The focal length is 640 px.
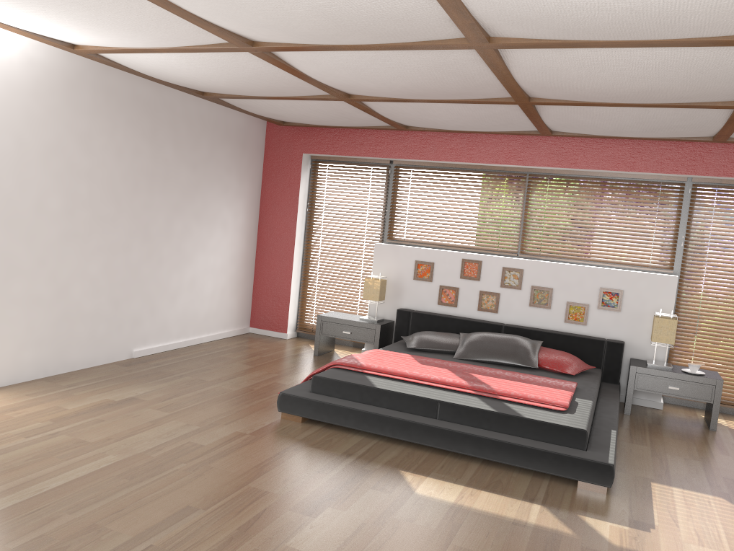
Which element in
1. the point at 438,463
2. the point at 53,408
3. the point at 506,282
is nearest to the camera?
the point at 438,463

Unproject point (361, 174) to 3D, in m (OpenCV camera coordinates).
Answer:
(-0.06, -1.12, 7.06)

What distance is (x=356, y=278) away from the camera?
23.4 feet

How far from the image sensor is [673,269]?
594cm

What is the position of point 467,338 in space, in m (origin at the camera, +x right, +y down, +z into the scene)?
(0.89, 0.56, 5.67)

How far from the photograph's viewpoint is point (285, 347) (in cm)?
684

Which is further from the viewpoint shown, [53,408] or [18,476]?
[53,408]

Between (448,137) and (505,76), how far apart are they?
2.64m

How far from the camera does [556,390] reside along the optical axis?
178 inches

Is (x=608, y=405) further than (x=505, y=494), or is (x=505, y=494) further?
(x=608, y=405)

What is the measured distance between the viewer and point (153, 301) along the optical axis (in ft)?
19.3

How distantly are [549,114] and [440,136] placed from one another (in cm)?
174

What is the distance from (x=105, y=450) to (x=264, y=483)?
3.16ft

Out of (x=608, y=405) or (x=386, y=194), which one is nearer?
(x=608, y=405)

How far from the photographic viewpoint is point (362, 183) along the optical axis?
7.07 m

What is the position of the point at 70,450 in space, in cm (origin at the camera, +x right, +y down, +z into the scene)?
(-164, 97, 353)

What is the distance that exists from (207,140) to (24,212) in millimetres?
2172

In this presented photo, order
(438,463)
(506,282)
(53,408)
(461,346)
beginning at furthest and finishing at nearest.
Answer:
(506,282) > (461,346) > (53,408) > (438,463)

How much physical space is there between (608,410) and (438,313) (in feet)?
6.92

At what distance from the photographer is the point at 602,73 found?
3.47 m

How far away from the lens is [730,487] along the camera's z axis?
396 centimetres

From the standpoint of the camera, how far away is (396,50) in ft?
11.6

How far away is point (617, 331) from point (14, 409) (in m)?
4.89
